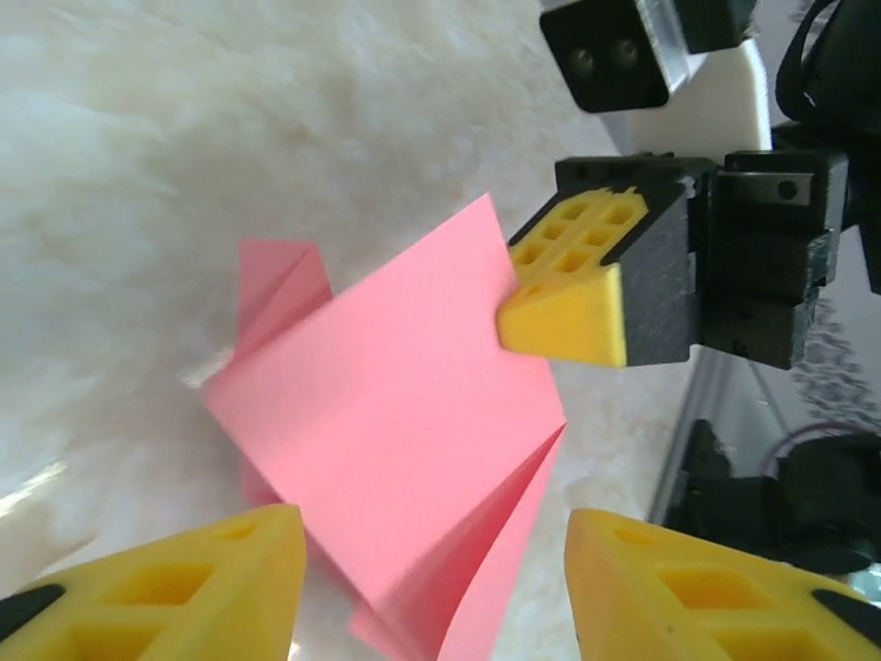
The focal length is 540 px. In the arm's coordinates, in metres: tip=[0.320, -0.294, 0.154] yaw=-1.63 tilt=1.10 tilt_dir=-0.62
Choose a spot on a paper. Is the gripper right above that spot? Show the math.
Paper: pixel (380, 412)
Going straight down, the gripper lands at: (137, 546)
Gap right in the picture ≈ 0.020 m
Gap up in the picture ≈ 0.033 m
Picture right, in the arm's axes = (cos(yaw), sin(yaw)) = (cos(-1.63), sin(-1.63)) = (-0.059, -0.998)
Picture up, in the arm's axes = (-sin(yaw), cos(yaw)) = (0.998, -0.059)
Move = gap right × picture right + gap up × picture up = 0.020 × (-0.059, -0.998) + 0.033 × (0.998, -0.059) = (0.032, -0.022) m
Goal = tip + move = (0.320, -0.294) + (0.032, -0.022) = (0.352, -0.316) m
Length of the move = √(0.032² + (-0.022)²) = 0.039 m
Lined up (within 0.02 m)? 0.039 ≥ 0.02, so no
